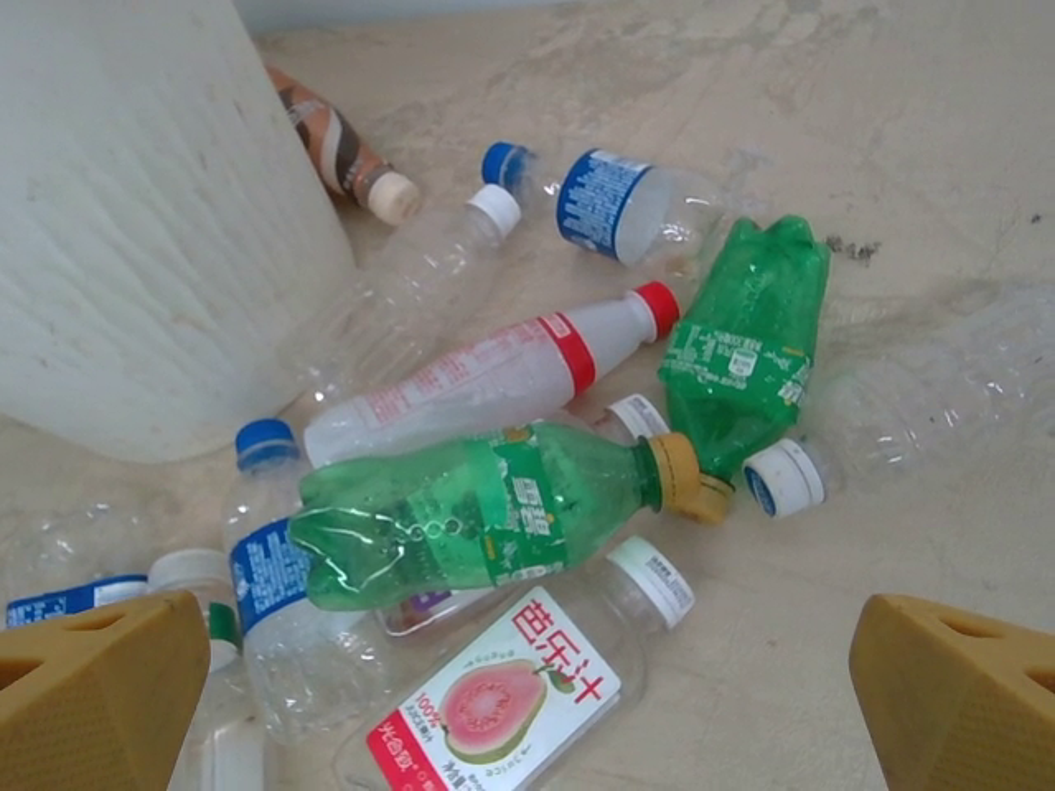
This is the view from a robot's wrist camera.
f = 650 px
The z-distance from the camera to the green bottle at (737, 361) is 312 millimeters.
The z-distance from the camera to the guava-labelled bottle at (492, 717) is 249 millimeters.
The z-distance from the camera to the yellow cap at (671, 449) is 260 millimeters.
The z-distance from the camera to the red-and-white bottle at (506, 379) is 317 millimeters.
